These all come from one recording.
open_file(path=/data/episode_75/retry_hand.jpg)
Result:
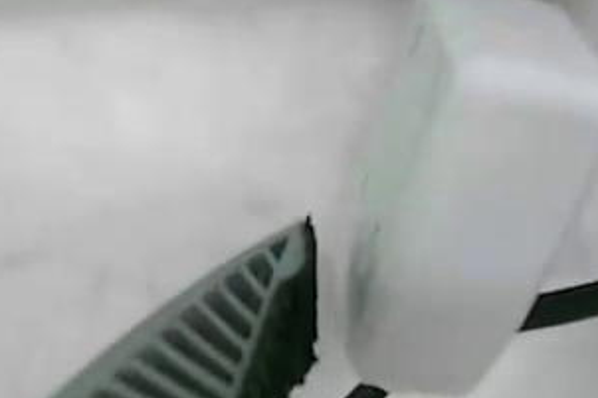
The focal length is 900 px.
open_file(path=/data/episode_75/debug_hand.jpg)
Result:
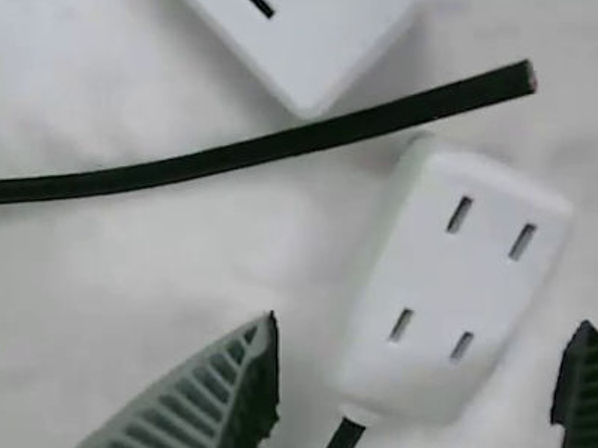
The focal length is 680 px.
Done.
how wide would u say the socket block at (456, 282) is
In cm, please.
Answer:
Close to 3.2 cm.
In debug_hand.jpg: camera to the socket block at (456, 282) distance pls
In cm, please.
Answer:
Roughly 12.8 cm from the viewpoint.
